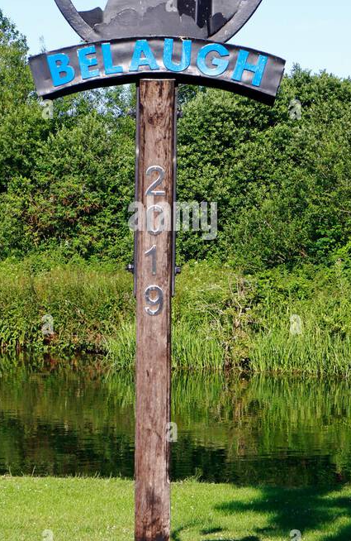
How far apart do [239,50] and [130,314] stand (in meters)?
30.9

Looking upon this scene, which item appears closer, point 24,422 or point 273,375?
point 24,422

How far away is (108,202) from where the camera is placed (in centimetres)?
4912

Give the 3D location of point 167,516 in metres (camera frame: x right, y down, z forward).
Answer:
(-0.06, 1.78, 8.39)

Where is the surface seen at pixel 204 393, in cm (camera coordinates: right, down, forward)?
(79, 337, 3169)

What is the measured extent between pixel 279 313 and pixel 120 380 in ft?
17.9

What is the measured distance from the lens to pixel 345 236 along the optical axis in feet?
131

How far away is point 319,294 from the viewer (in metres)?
36.5

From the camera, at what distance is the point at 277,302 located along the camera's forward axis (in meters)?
36.6

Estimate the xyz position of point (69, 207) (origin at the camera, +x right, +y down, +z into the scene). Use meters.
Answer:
(-4.52, -2.70, 49.18)

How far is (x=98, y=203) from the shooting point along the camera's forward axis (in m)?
49.0

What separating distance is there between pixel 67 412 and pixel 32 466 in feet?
21.7

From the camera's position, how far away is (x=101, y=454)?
929 inches

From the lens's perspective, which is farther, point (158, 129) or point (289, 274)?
point (289, 274)

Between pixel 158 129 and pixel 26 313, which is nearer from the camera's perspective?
pixel 158 129

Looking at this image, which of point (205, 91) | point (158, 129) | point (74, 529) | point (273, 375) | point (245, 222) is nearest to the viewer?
point (158, 129)

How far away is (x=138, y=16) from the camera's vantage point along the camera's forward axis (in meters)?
8.76

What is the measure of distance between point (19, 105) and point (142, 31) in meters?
52.3

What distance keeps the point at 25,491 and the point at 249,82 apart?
394 inches

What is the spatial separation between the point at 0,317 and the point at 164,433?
108ft

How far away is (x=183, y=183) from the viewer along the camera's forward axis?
48.0 m

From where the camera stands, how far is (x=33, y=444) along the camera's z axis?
80.9 feet

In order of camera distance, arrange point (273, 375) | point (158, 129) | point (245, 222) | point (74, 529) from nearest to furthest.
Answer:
point (158, 129)
point (74, 529)
point (273, 375)
point (245, 222)
